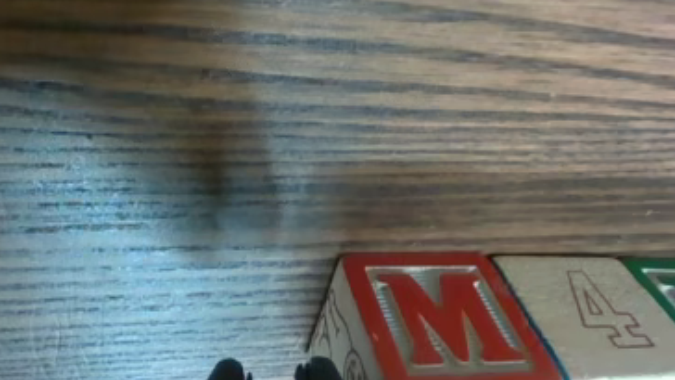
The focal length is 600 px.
Work out which of pixel (288,119) and pixel (514,178) is closer to the camera.
A. pixel (288,119)
B. pixel (514,178)
A.
Work out which of pixel (310,95) and pixel (486,184) is closer to the camera.
A. pixel (310,95)
B. pixel (486,184)
A.
Compute the norm of the vector from pixel (342,182) to pixel (440,38).
A. 2.8 centimeters
B. 1.3 centimeters
A.
What's the distance to pixel (347,291) from the camera position?
A. 15.5 centimeters
B. 33.7 centimeters
C. 10.5 centimeters
D. 22.9 centimeters
C.
